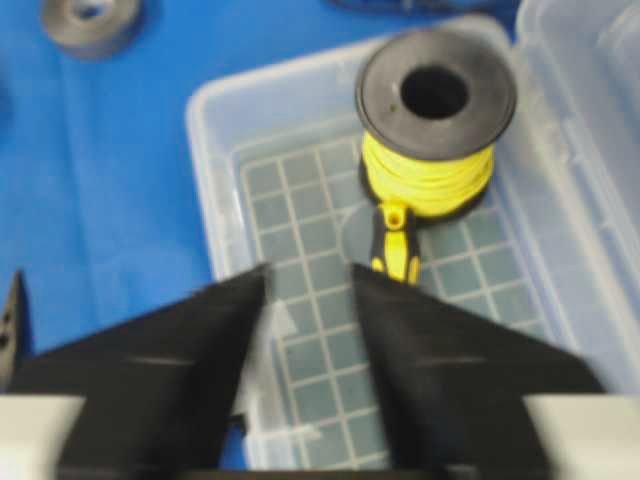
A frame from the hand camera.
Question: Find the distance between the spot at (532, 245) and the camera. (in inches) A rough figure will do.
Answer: 14 inches

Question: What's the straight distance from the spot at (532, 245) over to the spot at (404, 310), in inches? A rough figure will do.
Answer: 11 inches

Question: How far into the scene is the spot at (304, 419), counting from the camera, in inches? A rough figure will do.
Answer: 14 inches

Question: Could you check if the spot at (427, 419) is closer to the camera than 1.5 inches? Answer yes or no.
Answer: No

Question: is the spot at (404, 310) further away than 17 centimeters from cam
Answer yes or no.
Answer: No

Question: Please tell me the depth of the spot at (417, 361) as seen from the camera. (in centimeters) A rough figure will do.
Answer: 9 centimeters

